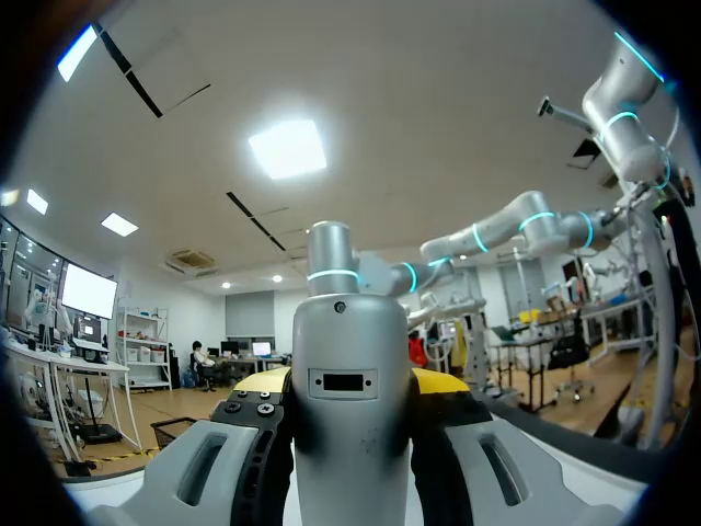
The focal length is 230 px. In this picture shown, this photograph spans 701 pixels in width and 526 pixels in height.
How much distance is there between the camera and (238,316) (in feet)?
17.37

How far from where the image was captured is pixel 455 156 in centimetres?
207.9

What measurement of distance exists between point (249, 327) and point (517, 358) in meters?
5.68

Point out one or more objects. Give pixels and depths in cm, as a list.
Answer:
- probe [351, 429]: 6.9 cm

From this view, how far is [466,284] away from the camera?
7.183 feet

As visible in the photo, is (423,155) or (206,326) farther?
(206,326)

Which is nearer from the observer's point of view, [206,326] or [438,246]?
[438,246]

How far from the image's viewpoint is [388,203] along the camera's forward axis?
286.4cm

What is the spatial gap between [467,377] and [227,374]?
490.1 cm

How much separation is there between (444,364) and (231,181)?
4.79 m

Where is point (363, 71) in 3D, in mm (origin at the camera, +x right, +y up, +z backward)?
(51, 1435, -1211)

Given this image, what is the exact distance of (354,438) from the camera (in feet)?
0.22

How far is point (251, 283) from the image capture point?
194.21 inches

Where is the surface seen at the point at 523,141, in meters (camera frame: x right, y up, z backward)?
(1.826, 1.413, -1.748)

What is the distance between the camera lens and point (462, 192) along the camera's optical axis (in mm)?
2691

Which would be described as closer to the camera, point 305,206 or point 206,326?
point 305,206

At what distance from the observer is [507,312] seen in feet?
13.81

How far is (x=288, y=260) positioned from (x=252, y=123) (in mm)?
2912
